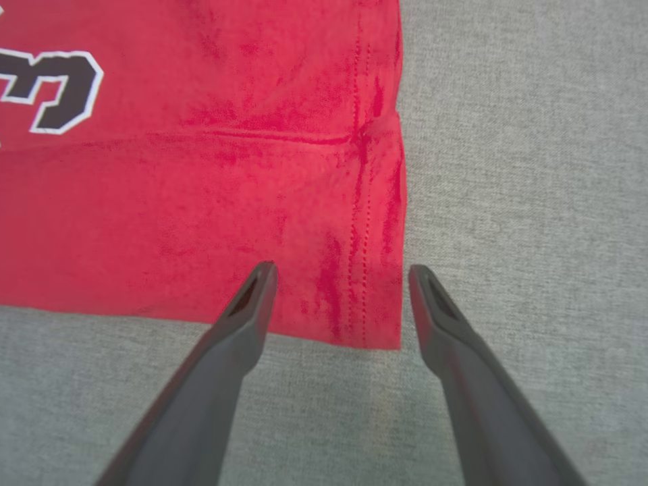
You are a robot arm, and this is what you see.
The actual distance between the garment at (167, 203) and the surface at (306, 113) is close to 6.9 cm.
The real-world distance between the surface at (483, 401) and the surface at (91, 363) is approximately 15.0 cm.
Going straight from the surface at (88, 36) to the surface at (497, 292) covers 22.8 cm.
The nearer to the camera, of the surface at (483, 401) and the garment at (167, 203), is the surface at (483, 401).
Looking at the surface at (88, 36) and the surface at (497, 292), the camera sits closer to the surface at (497, 292).
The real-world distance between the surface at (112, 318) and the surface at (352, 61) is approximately 15.0 cm.
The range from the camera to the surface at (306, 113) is 14.1 cm.
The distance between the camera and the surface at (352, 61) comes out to 14.2 cm.
